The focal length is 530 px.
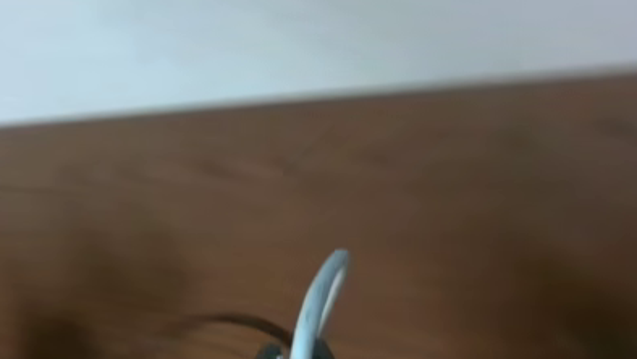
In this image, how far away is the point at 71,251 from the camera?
56.0cm

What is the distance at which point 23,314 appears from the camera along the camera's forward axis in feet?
1.691

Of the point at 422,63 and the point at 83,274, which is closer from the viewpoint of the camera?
the point at 83,274

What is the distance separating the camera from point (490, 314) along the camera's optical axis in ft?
1.415

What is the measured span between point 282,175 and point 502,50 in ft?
0.889

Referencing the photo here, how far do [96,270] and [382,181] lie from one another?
31.4cm

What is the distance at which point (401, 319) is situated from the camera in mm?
441

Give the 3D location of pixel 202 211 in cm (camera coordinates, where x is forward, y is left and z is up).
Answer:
(56.2, 12.6, -3.4)

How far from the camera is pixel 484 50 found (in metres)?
0.585

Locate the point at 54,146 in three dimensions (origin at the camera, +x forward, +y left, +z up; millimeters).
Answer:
(691, 361, 45)

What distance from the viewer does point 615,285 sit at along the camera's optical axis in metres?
0.429

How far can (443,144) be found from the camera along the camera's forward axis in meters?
0.560

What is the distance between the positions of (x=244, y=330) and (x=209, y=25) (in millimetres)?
346

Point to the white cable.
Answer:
(314, 311)

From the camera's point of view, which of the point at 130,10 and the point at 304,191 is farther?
the point at 130,10

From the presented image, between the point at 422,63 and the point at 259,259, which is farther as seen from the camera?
the point at 422,63

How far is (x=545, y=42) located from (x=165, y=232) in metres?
0.447

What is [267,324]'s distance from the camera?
46.0 cm
